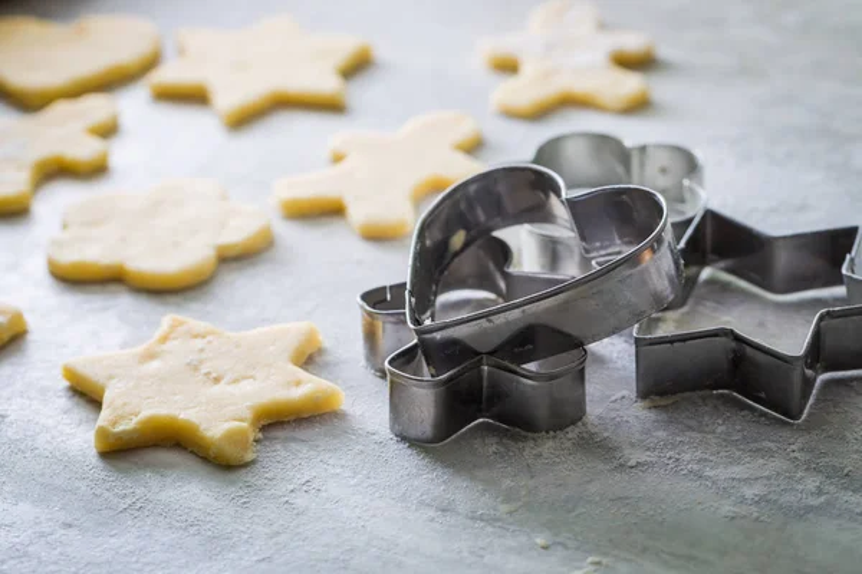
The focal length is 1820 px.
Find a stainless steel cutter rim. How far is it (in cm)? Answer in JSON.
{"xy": [559, 287], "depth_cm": 38.6}
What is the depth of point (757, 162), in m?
0.515
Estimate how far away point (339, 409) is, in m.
0.418
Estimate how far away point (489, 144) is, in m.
0.538
